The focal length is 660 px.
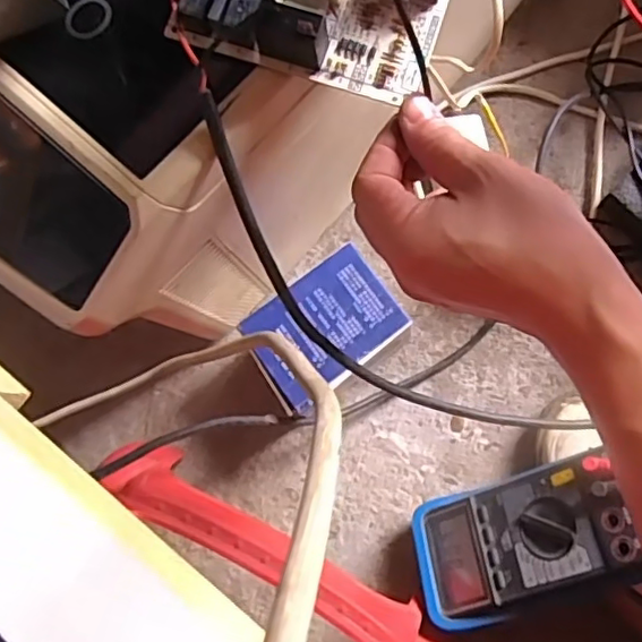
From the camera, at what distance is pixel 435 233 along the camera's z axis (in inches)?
10.48

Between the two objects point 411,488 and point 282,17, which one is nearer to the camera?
point 282,17

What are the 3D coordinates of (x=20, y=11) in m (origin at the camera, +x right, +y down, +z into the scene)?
(-0.139, -0.144, 0.309)

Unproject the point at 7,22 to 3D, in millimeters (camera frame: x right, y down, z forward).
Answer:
(-147, -141, 314)

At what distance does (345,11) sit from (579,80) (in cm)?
38.7

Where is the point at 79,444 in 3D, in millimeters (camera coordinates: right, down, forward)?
(-211, 107, 613)

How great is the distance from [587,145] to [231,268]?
36.7 cm

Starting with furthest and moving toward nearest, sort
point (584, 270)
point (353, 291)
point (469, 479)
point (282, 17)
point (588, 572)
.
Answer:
point (469, 479)
point (353, 291)
point (588, 572)
point (282, 17)
point (584, 270)

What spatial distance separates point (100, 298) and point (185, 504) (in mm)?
186

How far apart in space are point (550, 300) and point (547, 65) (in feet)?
1.45

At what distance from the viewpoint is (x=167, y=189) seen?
31.7 centimetres

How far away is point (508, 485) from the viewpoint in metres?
0.51

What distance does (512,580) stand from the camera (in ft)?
1.58

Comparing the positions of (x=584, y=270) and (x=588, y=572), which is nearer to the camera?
(x=584, y=270)

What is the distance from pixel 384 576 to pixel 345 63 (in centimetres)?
42.7

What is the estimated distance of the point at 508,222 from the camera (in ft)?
0.86

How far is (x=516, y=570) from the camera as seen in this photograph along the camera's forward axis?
484 mm

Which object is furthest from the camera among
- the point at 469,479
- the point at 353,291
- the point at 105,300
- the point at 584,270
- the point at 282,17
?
the point at 469,479

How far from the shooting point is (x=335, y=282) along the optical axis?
1.702 feet

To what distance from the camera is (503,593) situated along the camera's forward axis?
0.48 m

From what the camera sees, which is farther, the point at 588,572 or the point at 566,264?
the point at 588,572

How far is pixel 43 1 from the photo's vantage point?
30.7 centimetres

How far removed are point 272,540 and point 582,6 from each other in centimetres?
56.4
